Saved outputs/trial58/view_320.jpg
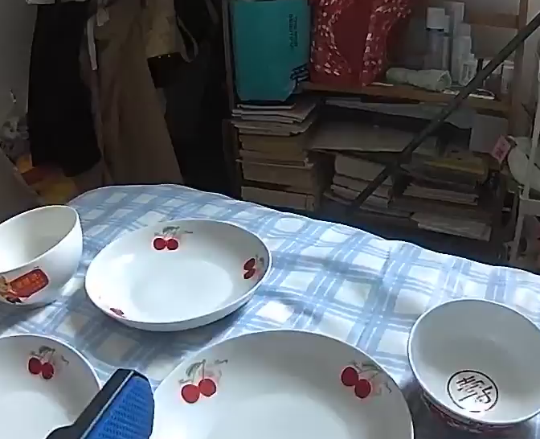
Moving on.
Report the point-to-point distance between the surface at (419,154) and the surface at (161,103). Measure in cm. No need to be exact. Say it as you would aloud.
sixty-six centimetres
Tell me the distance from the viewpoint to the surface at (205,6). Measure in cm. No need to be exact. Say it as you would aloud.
one hundred twenty-seven centimetres
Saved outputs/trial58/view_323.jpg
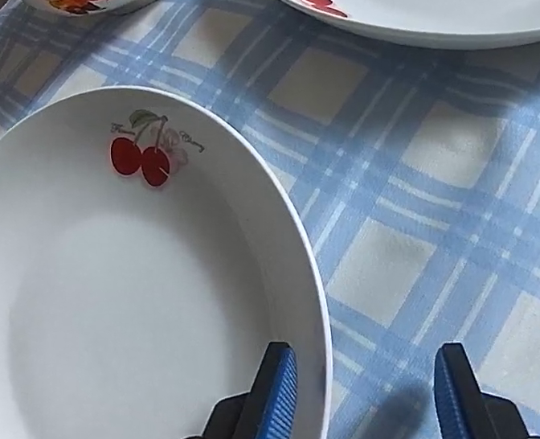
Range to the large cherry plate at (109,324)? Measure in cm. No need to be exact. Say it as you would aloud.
eighteen centimetres
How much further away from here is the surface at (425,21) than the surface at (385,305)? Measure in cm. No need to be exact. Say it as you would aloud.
three centimetres
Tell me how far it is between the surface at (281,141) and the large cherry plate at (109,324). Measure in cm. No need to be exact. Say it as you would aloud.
nine centimetres
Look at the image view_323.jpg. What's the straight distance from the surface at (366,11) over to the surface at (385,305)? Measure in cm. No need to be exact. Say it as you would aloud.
twelve centimetres
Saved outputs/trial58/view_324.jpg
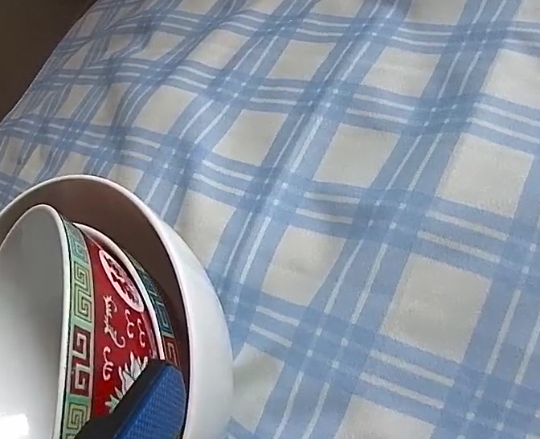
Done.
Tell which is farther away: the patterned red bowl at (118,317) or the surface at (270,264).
the surface at (270,264)
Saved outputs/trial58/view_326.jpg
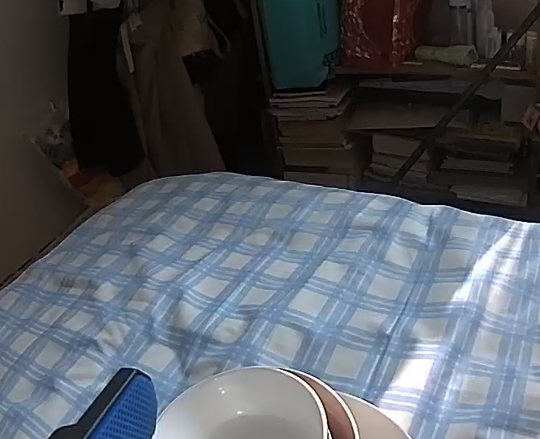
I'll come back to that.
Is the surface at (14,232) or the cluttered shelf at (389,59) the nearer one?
the cluttered shelf at (389,59)
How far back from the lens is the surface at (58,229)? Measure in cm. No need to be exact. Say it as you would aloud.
one hundred forty-six centimetres
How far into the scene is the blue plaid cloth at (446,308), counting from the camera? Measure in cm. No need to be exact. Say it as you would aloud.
forty-one centimetres
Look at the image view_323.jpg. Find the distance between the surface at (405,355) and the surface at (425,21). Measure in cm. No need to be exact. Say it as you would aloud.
thirteen centimetres
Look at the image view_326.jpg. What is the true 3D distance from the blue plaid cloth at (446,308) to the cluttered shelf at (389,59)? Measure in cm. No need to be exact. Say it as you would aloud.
eighty centimetres
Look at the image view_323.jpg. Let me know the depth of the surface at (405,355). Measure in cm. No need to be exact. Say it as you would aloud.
fourteen centimetres
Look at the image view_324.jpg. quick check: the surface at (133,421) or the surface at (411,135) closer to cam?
the surface at (133,421)
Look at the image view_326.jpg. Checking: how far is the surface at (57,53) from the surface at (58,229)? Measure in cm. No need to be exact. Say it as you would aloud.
fifty-three centimetres
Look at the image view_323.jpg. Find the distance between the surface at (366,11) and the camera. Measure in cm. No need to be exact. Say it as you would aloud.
nineteen centimetres
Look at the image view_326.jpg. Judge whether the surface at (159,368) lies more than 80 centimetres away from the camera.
no
